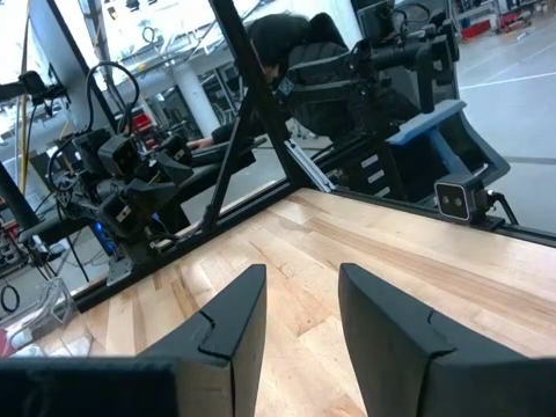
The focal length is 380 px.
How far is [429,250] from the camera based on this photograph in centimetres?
41.7

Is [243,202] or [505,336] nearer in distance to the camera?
[505,336]

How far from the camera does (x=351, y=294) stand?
94mm

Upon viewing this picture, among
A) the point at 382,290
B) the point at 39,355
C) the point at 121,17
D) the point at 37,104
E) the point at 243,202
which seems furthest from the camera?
the point at 121,17

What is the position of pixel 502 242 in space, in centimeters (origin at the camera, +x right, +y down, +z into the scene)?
(22.3, 3.4, 37.6)

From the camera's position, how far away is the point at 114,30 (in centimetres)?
443.9

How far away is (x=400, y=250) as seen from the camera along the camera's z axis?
44.1 cm

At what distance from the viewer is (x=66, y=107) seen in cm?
109.1

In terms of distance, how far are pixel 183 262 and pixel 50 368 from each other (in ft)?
2.333

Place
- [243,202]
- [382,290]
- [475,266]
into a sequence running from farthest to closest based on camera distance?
[243,202] > [475,266] > [382,290]

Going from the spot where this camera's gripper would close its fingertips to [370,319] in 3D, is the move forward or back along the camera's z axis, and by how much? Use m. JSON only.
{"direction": "back", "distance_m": 0.027}

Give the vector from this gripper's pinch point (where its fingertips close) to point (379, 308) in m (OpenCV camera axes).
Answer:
(0.013, 0.000, -0.032)

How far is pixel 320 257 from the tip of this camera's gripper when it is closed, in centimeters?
40.7

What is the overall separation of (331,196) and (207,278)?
0.272m

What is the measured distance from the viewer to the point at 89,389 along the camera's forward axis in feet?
0.113

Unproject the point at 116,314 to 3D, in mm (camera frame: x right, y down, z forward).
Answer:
(-277, 182, 632)

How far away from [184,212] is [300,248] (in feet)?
2.133

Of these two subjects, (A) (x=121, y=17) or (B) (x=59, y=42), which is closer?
(B) (x=59, y=42)

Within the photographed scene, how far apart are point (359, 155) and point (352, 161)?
22 millimetres

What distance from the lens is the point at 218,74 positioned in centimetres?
471.2

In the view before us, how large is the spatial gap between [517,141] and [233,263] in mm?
2737

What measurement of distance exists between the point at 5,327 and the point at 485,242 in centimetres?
67.6

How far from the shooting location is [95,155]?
59.8 cm

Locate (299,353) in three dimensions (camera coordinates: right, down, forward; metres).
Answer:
(0.020, 0.138, 0.355)

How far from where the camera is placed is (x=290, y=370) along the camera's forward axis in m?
0.340

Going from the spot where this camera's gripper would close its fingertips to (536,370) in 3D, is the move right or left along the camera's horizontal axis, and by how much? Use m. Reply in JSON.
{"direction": "right", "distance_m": 0.020}
